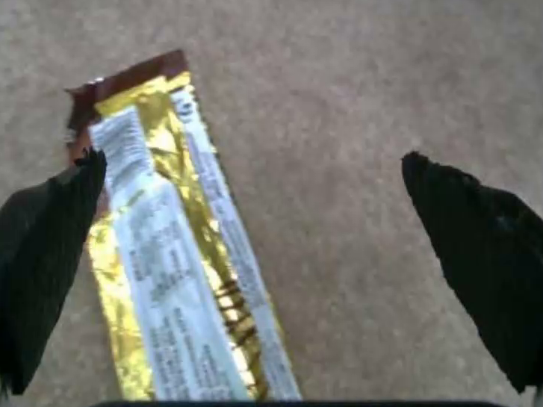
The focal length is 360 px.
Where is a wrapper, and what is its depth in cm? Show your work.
Pixel: (181, 231)
Endpoints: (93, 269), (242, 222)
Apparent size = sqrt((242 - 93)^2 + (269 - 222)^2) = 156 px
Actual size: about 7.0 cm
Depth = focal length * actual size / apparent size = 360 * 7.0 / 156 = 16.2 cm
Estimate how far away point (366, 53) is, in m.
0.237
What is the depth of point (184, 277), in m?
0.156
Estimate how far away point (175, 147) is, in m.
0.184
